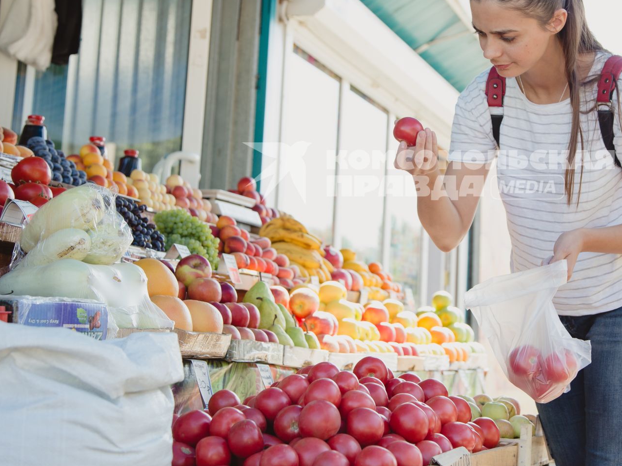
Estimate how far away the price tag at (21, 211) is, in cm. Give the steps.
Opposite edges: (3, 207), (31, 217)
Real span ~ 9.0 cm
Span in pixels = sqrt((31 - 3)**2 + (217 - 207)**2) = 30 px
Focal length ~ 850 px
Depth = focal length * real span / span in pixels = 850 * 9.0 / 30 = 255.0 cm
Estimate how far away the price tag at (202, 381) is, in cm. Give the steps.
Opposite edges: (195, 359), (206, 408)
Real span ~ 15.0 cm
Span in pixels = sqrt((206 - 195)**2 + (408 - 359)**2) = 50 px
Depth = focal length * real span / span in pixels = 850 * 15.0 / 50 = 255.0 cm
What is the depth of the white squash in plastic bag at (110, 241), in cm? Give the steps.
Opposite edges: (107, 213), (107, 265)
Real span ~ 12.9 cm
Span in pixels = 265 - 213 = 52 px
Depth = focal length * real span / span in pixels = 850 * 12.9 / 52 = 210.9 cm
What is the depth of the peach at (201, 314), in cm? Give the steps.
Opposite edges: (184, 301), (222, 331)
Real span ~ 16.3 cm
Span in pixels = sqrt((222 - 184)**2 + (331 - 301)**2) = 48 px
Depth = focal length * real span / span in pixels = 850 * 16.3 / 48 = 288.6 cm
